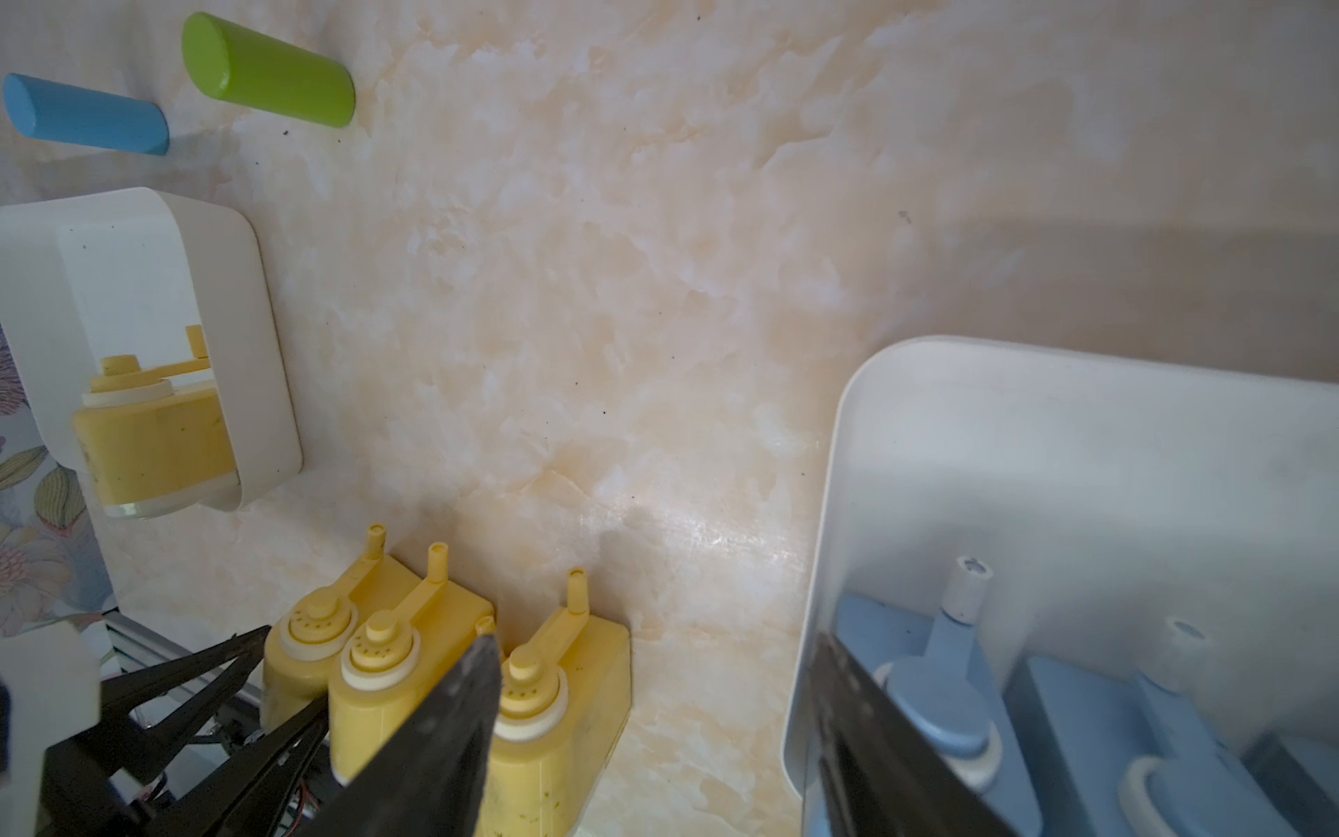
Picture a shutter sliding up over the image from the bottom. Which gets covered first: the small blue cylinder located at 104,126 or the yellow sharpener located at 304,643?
The yellow sharpener
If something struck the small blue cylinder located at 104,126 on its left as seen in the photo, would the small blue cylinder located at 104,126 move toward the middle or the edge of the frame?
The middle
